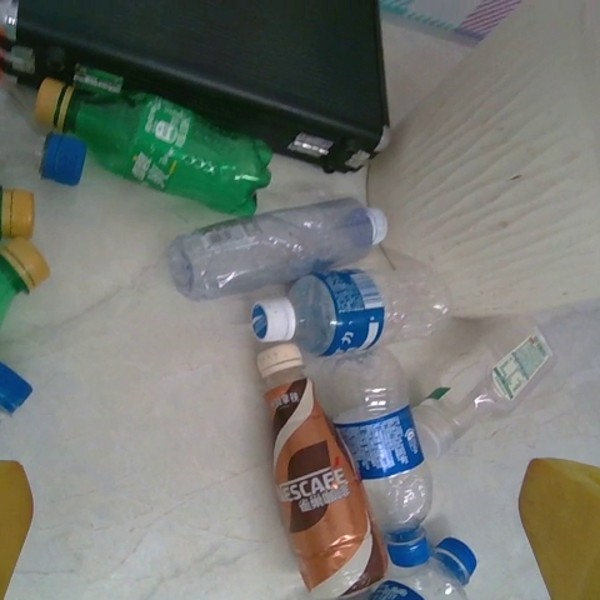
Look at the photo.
A curtain drawn sideways across the camera's view hides the brown bottle at (336, 543) sooner than the green bottle at (145, 138). Was it drawn from the right or left? Answer in JSON.
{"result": "right"}
Looking from the camera, where would a wedge on the brown bottle at (336, 543) stop it from drifting sideways into the green bottle at (145, 138), left or right? Answer in JSON.
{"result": "left"}
